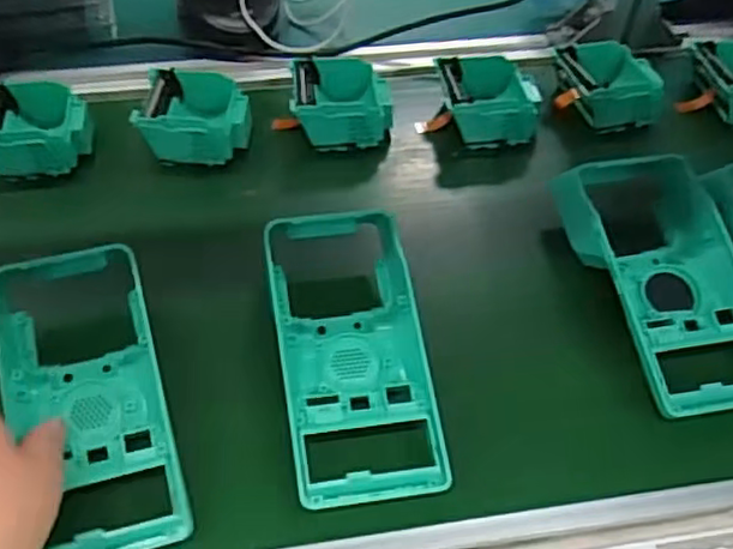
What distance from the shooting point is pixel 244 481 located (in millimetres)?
409

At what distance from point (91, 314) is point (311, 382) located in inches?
6.02

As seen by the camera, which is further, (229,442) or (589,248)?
(589,248)

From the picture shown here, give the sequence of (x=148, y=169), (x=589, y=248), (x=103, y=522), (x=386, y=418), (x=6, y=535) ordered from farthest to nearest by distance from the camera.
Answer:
(x=148, y=169) → (x=589, y=248) → (x=386, y=418) → (x=103, y=522) → (x=6, y=535)

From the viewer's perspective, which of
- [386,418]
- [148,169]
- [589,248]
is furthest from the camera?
[148,169]

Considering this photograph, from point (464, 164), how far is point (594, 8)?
22.2 cm

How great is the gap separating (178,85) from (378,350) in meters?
0.292

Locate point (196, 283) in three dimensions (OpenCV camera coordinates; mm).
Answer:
(-112, 6, 494)

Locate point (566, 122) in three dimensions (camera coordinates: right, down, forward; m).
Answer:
(0.168, -0.127, 0.649)

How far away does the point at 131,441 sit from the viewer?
1.283ft

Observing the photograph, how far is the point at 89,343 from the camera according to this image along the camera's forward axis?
1.519ft

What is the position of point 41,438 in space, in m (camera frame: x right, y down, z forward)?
(-0.160, 0.081, 0.364)

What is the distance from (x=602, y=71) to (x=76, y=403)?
50.9 cm

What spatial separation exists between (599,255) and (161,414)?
0.283 m

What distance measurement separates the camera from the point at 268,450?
427mm

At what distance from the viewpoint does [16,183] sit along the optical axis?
55.3 centimetres

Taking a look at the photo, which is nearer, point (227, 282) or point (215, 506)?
point (215, 506)

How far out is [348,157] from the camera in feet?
1.954

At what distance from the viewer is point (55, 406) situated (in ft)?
1.305

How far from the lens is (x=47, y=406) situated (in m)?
0.395

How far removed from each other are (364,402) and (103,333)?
17.5 cm

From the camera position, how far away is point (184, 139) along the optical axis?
21.48 inches

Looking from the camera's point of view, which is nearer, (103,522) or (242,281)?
(103,522)
